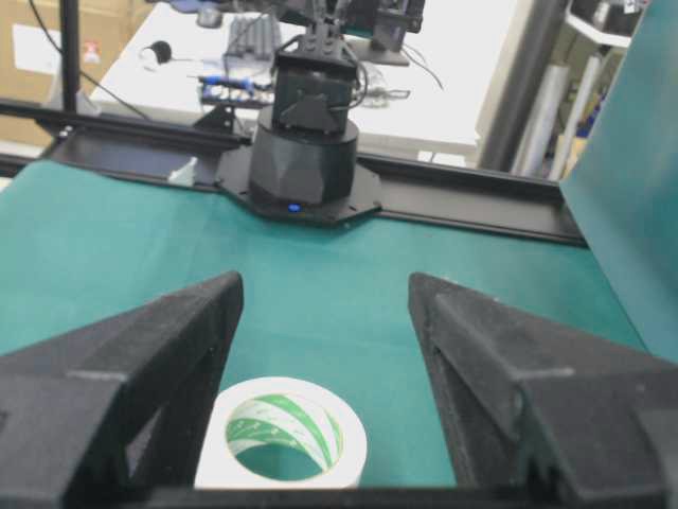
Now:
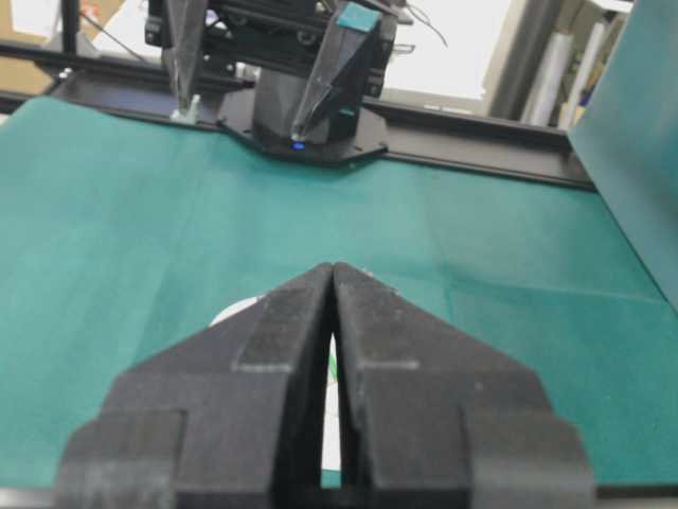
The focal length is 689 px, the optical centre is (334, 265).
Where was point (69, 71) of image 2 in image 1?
[69, 129]
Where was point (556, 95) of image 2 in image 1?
[553, 126]
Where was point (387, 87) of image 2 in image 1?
[380, 135]
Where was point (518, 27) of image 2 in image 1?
[514, 61]
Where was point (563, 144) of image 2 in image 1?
[555, 195]
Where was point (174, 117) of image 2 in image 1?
[172, 178]
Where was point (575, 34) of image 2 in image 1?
[571, 66]
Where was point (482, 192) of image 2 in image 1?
[475, 251]
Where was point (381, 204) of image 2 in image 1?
[375, 266]
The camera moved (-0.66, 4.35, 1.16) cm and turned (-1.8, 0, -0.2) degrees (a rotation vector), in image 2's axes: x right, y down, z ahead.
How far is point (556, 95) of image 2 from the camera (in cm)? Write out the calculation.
In image 1: (553, 126)
Lens distortion: small
Corrected for the turn = (553, 126) rotated by (1.8, 0, 0.2) degrees = (555, 104)
Parallax in y = 104 - 95 = 9 px, too small to triangulate
Depth by eye: about 353.4 cm
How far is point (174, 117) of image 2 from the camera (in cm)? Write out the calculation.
In image 1: (172, 178)
Lens distortion: small
Corrected for the turn = (172, 178) rotated by (1.8, 0, 0.2) degrees = (172, 155)
Parallax in y = 155 - 117 = 38 px
Pixels from centre = 155 - 265 = -110 px
Depth = (focal length * move down - pixels from centre * move ahead) / parallax = (689 * 4.35 - (-110) * 1.16) / 38 = (2997.15 - (-127.6)) / 38 = 3124.75 / 38 = 82.2 cm
